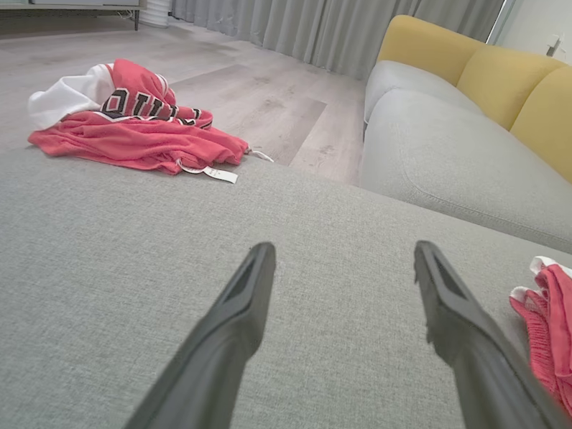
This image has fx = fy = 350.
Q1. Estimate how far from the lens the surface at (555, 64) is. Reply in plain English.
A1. That's 1.36m.

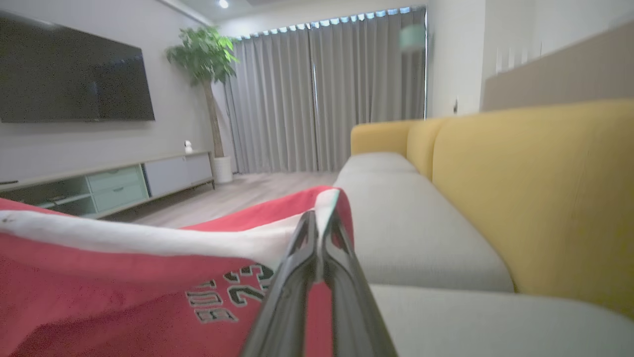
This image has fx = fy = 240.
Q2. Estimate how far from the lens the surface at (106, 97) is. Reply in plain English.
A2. That's 2.09m.

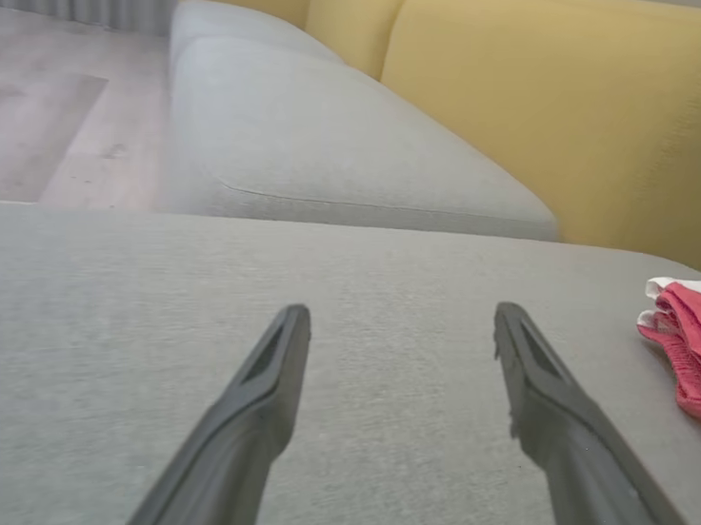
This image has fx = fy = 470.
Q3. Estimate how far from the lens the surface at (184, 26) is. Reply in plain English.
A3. That's 1.73m.

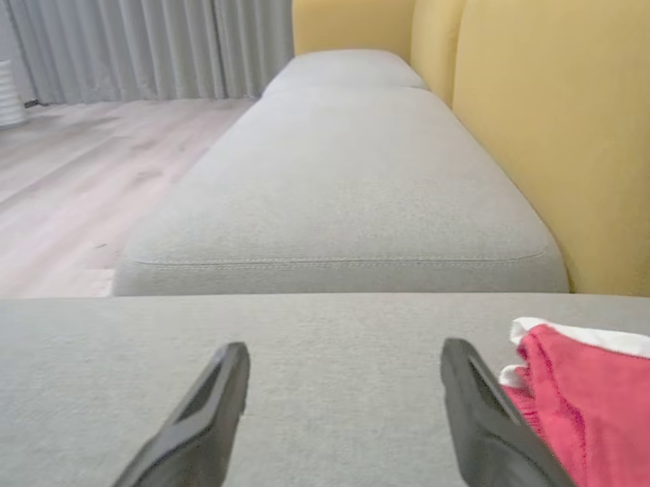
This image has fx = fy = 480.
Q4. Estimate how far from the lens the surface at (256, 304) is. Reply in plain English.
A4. That's 0.39m.

